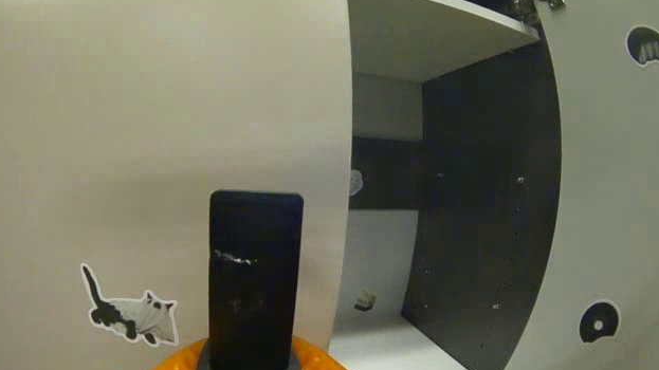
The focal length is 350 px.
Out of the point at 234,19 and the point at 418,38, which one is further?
the point at 418,38

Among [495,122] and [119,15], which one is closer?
[119,15]

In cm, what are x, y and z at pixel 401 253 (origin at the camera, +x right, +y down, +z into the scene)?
(11.5, 11.7, 50.9)

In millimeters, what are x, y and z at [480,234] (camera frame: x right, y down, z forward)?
(185, 64, 374)

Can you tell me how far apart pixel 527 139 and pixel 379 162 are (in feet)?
0.732

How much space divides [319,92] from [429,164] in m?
0.361

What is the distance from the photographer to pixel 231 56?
5.66 inches

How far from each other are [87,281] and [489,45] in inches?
16.08

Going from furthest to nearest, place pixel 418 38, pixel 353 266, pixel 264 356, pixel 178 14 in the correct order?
1. pixel 353 266
2. pixel 418 38
3. pixel 178 14
4. pixel 264 356

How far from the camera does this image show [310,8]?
15.3 cm

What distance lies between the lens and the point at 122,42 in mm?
129

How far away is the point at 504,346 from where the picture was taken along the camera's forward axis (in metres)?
0.298

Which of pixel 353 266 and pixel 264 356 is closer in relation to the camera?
pixel 264 356

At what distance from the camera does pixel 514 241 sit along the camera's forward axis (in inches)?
12.58

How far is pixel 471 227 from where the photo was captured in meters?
0.394

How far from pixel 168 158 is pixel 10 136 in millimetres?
93

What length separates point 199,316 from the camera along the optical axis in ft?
0.492

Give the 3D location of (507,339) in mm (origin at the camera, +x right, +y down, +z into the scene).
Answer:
(208, 183, 296)

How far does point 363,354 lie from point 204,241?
36.1cm

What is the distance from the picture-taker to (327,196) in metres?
0.157

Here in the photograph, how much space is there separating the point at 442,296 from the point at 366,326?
0.137 meters

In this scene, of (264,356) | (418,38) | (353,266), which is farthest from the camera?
(353,266)

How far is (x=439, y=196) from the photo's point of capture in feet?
1.511
